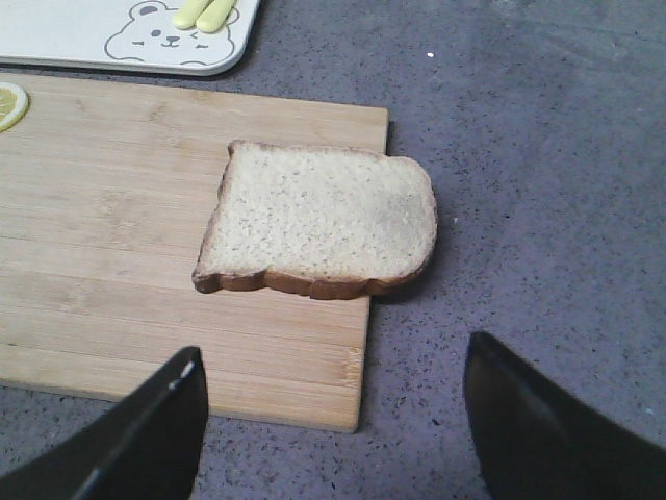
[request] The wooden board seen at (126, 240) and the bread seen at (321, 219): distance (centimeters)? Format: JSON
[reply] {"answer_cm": 12.4}
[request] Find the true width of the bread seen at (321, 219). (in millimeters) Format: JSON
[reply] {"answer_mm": 137}
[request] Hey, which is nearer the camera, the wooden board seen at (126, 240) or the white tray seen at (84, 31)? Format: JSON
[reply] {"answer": "wooden board"}
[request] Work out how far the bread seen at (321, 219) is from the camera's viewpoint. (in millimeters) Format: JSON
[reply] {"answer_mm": 312}
